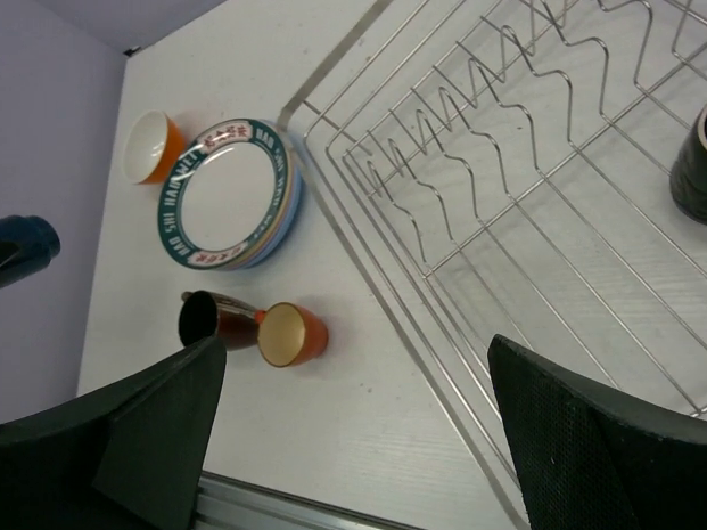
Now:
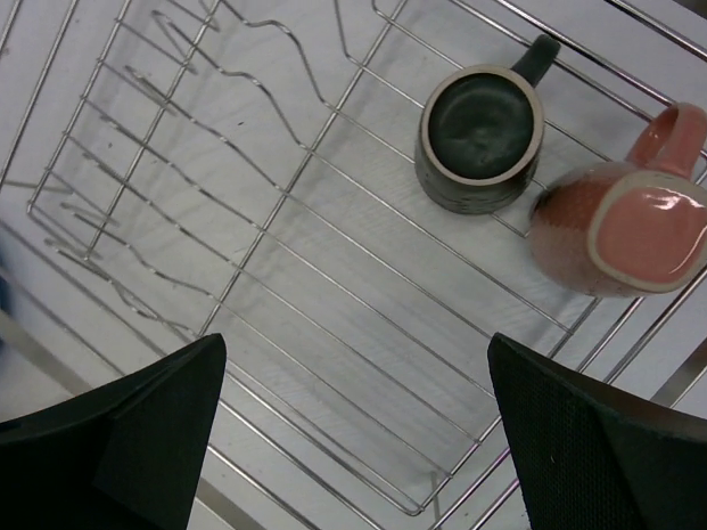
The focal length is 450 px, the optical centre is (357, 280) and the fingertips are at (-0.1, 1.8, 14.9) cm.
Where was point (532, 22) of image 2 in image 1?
out of view
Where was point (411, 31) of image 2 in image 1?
[704, 74]
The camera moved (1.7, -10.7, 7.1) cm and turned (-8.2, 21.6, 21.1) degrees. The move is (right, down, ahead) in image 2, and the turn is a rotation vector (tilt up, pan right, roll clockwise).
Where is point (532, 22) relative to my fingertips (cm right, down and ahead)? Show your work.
Match in image 1: out of view, so can't triangulate
Estimated depth ~ 24.4 cm
Right of the camera ~ 9.6 cm
Down from the camera ~ -14.2 cm
From the fingertips = (right, down, depth) - fingertips = (9.6, -14.2, 24.4) - (-0.1, 1.8, 14.9) = (9.7, -16.0, 9.5) cm
Would closing now pinch that exact spot? no
